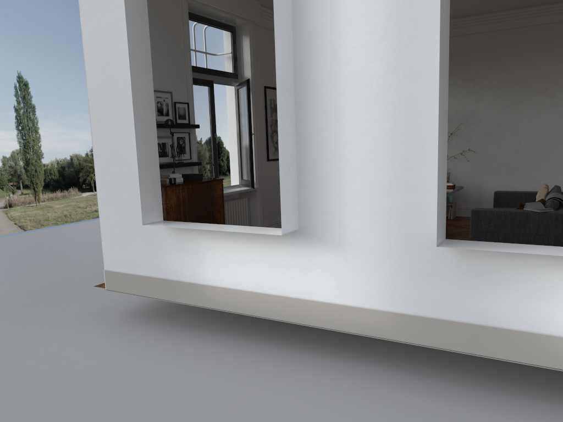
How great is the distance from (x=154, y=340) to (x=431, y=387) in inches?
113

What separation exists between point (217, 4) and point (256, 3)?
108 centimetres

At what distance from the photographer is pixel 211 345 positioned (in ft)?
16.6

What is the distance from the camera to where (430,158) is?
3.70 m

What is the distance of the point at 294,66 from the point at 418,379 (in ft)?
9.46

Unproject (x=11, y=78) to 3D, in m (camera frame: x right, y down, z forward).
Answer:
(-4.48, -2.38, 8.09)

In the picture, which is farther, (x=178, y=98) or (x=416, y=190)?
(x=178, y=98)

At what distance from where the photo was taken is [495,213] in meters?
6.64

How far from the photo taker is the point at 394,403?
3.83 m

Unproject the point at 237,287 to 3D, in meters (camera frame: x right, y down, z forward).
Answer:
(-0.43, 0.65, 4.82)

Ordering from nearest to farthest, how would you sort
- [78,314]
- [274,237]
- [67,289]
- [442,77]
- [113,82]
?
[442,77] → [274,237] → [113,82] → [78,314] → [67,289]

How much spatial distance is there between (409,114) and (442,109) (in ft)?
1.09

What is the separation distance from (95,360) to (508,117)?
857 centimetres

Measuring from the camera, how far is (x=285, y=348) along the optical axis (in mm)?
4925

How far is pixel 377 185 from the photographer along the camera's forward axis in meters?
3.94

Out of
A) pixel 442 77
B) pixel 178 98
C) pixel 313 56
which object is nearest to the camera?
pixel 442 77

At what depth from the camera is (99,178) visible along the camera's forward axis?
18.3 feet

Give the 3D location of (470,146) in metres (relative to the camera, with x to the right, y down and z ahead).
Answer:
(3.87, -1.54, 9.97)

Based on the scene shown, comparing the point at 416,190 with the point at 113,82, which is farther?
the point at 113,82

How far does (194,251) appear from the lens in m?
5.04

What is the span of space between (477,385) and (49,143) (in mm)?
7946

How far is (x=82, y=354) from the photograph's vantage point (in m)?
4.95
